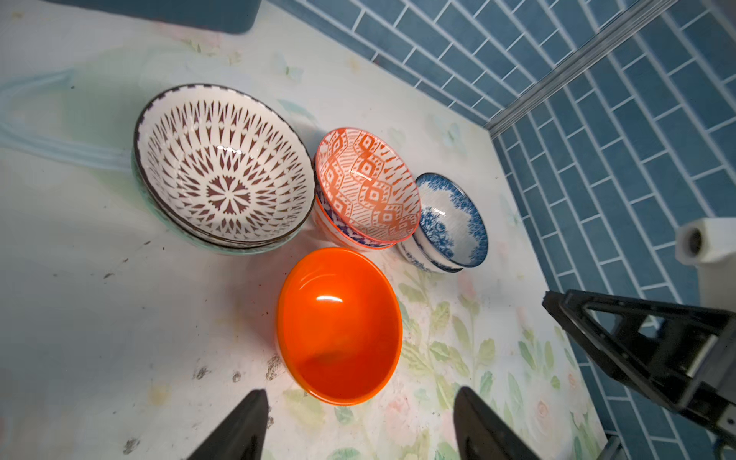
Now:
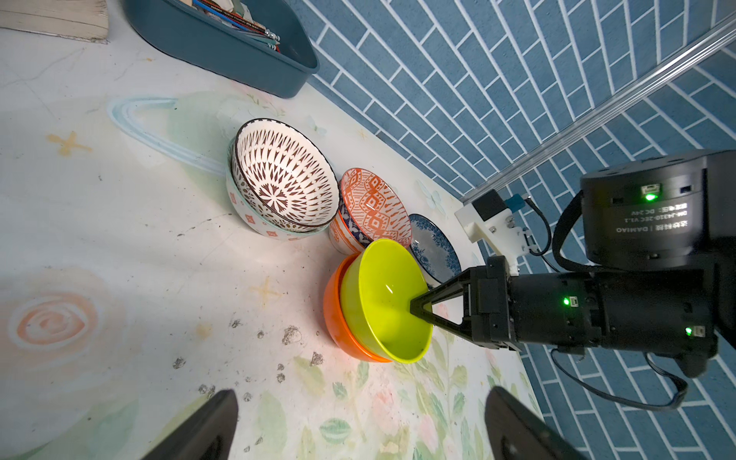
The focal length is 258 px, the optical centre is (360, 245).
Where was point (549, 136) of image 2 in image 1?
[608, 21]
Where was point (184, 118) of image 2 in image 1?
[86, 99]
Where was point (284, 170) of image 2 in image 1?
[238, 152]
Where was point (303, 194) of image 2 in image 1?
[269, 181]
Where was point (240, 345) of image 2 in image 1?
[211, 397]
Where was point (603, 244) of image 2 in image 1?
moved
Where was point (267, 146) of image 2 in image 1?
[203, 124]
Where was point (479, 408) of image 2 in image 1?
[509, 383]
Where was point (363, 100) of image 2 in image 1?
[350, 13]
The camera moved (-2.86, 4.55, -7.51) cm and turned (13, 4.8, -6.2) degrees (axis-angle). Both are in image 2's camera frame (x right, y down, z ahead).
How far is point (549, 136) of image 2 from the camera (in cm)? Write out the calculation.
Match in image 1: (608, 21)
Lens distortion: small, but non-square pixels can throw off triangulation
Depth ≈ 73.5 cm
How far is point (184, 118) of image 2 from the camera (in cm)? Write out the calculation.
Match in image 1: (86, 99)
Lens distortion: small, but non-square pixels can throw off triangulation
Depth ≈ 27.9 cm
